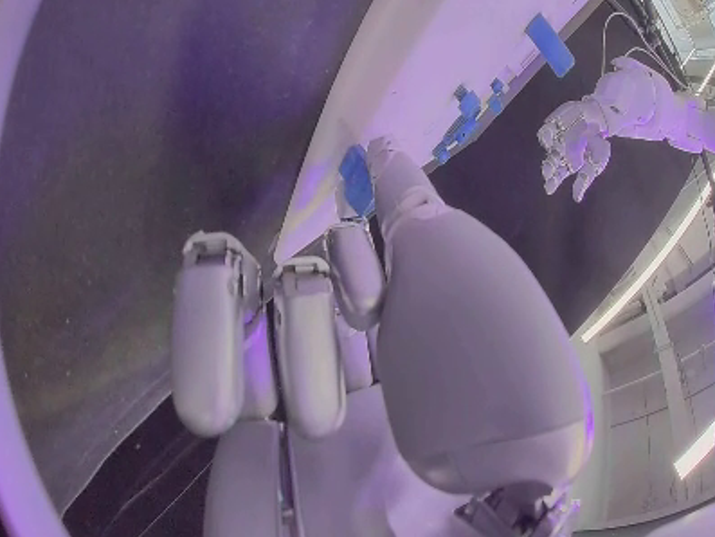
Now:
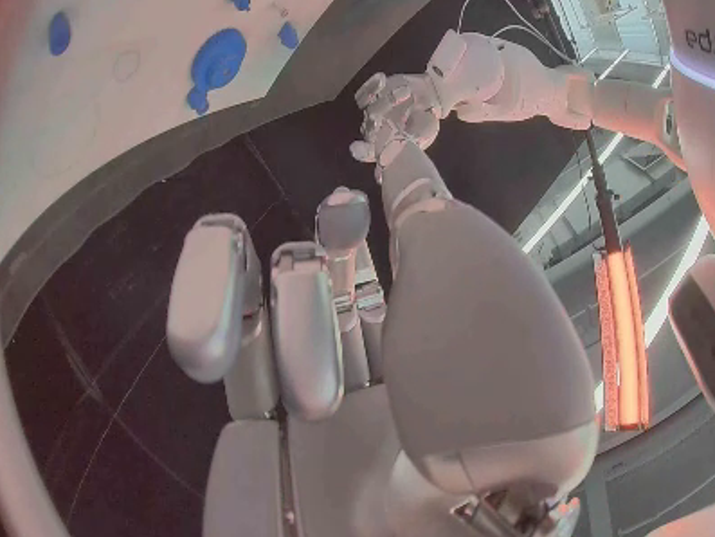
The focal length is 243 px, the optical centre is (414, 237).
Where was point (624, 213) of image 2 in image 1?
out of view
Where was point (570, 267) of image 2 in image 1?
[688, 299]
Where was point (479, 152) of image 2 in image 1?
[601, 184]
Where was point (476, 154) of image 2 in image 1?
[598, 186]
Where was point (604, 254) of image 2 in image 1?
out of view
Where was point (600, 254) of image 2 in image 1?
out of view
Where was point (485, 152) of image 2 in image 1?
[606, 183]
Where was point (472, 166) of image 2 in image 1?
[595, 198]
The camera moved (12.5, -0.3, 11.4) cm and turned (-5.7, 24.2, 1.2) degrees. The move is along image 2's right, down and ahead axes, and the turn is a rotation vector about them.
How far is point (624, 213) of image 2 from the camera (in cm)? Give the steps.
Same point in image 1: out of view, so can't triangulate
Estimated depth ≈ 257.8 cm
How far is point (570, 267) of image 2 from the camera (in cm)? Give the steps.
Same point in image 1: (688, 299)
Lens distortion: too large to triangulate
Estimated depth ≈ 278.6 cm
